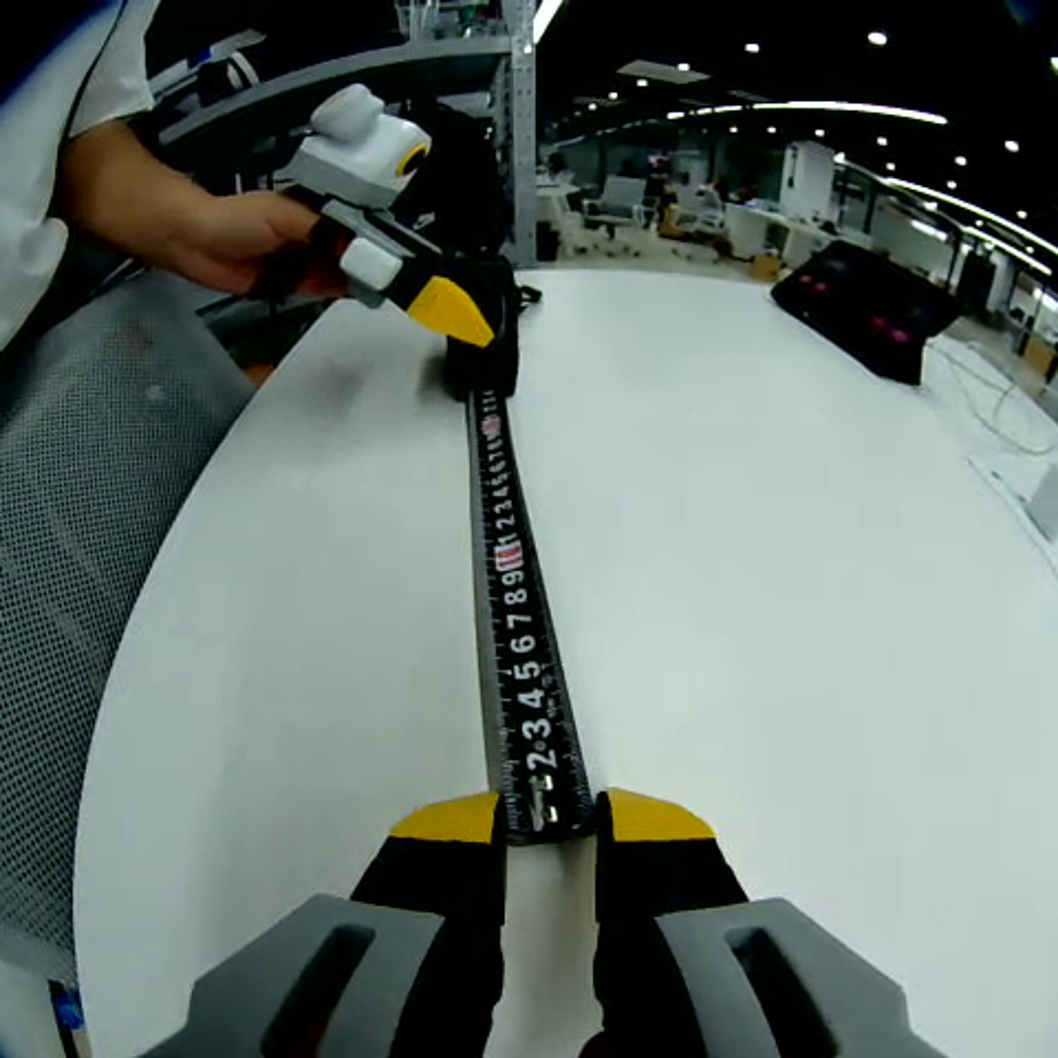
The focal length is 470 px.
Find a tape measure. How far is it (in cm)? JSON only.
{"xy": [543, 783], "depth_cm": 11.5}
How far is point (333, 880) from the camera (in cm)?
10.3
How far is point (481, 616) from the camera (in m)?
0.167
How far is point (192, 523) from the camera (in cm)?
20.7
